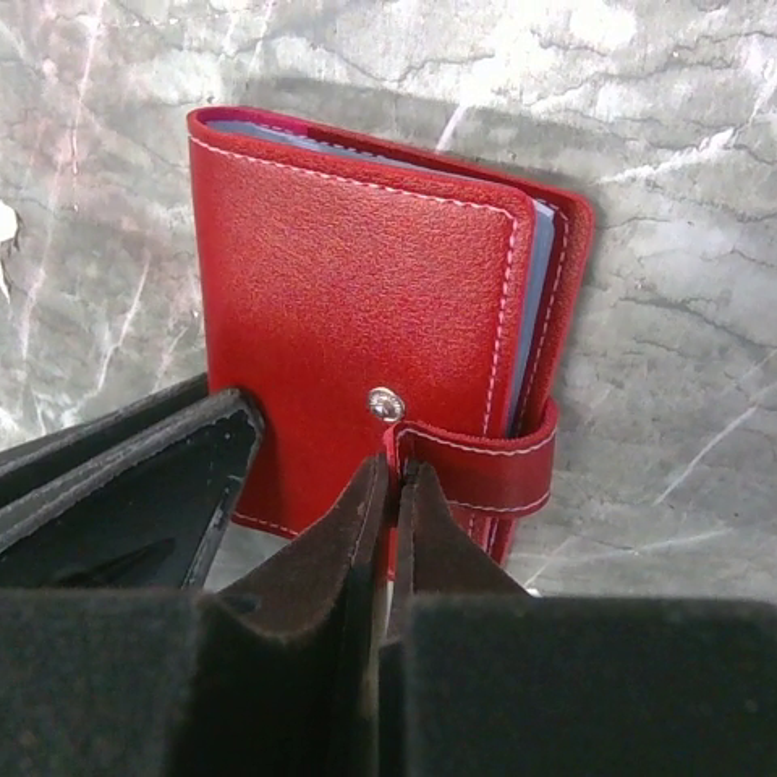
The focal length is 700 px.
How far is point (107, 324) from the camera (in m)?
0.20
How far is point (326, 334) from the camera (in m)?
0.14
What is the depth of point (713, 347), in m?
0.13
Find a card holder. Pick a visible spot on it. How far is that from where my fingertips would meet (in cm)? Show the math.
Where the fingertips would meet: pixel (400, 473), depth ≈ 14.9 cm
Card holder: pixel (392, 259), depth ≈ 12.6 cm
Forward = object depth - fingertip depth = 12.6 - 14.9 = -2.3 cm
Right of the fingertips ≈ 0.0 cm
Down from the fingertips ≈ -4.1 cm
Straight-line distance = √(forward² + right² + down²) = √((-2.3)² + 0.0² + (-4.1)²) = 4.7 cm
